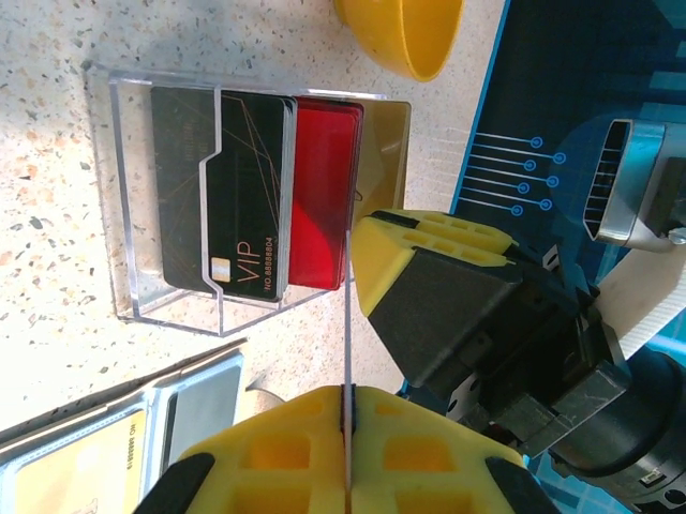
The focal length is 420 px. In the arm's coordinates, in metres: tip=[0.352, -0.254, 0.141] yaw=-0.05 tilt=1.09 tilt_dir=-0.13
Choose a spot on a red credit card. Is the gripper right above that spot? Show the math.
Red credit card: at (329, 125)
Where the gripper would land: (30, 265)
Offset right in the image ≈ 0.106 m
Offset up in the image ≈ 0.032 m
Image right, in the arm's axes = (cos(yaw), sin(yaw)) = (cos(-0.05), sin(-0.05)) = (0.999, -0.050)
Image up, in the arm's axes = (-sin(yaw), cos(yaw)) = (0.050, 0.999)
Move = offset right × image right + offset up × image up = 0.106 × (0.999, -0.050) + 0.032 × (0.050, 0.999) = (0.107, 0.027) m
Goal = tip + move = (0.352, -0.254) + (0.107, 0.027) = (0.459, -0.227) m
Length of the move = √(0.107² + 0.027²) = 0.110 m
Lined up (within 0.02 m)? 0.110 ≥ 0.02, so no
